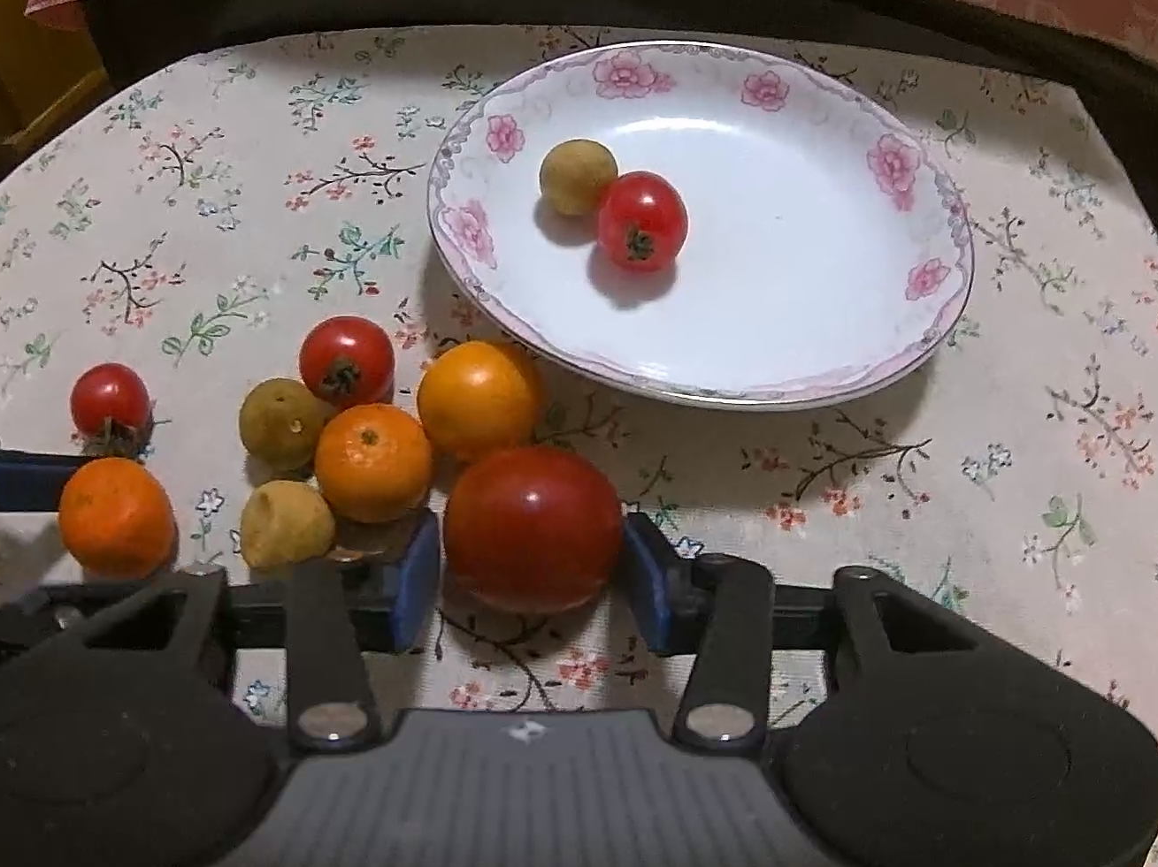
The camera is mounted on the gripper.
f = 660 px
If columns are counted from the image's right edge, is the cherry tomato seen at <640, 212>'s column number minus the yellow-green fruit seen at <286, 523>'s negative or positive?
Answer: negative
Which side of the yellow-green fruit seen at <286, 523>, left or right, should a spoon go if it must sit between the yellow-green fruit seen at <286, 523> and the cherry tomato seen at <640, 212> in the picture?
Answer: right
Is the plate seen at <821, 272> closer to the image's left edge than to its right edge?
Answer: no
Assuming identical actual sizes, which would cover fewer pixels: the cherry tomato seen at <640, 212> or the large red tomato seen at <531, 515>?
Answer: the cherry tomato
